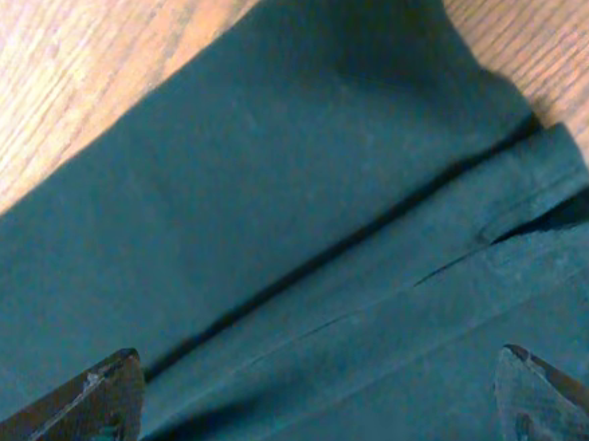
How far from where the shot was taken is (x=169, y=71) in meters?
0.250

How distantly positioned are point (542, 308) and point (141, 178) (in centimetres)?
22.7

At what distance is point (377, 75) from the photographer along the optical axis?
20.8cm

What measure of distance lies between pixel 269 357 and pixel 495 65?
0.625 feet

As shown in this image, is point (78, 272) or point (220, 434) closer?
point (220, 434)

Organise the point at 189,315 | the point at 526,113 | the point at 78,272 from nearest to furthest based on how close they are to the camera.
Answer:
1. the point at 526,113
2. the point at 189,315
3. the point at 78,272

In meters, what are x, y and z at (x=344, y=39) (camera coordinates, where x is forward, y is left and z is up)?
(0.212, -0.025, 0.088)

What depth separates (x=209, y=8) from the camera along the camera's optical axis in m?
0.236

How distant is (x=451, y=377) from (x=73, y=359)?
249 millimetres

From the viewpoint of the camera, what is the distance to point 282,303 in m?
0.240

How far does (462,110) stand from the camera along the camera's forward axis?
19.6 cm

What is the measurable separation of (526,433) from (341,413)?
6.79 inches

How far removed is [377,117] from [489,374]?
0.446ft

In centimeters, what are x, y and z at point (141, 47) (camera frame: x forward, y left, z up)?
(25.5, 8.8, 10.0)

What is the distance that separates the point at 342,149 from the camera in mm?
219

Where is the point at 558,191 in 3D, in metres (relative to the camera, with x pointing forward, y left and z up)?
(0.181, -0.114, 0.013)

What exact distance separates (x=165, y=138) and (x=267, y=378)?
0.492 ft

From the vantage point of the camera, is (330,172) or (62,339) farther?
(62,339)

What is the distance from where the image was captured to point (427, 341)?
0.215m

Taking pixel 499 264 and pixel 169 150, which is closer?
pixel 499 264

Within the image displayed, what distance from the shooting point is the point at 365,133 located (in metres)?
0.213

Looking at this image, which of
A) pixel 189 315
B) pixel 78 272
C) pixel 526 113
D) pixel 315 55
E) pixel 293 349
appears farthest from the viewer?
pixel 78 272

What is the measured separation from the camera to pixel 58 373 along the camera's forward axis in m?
0.312
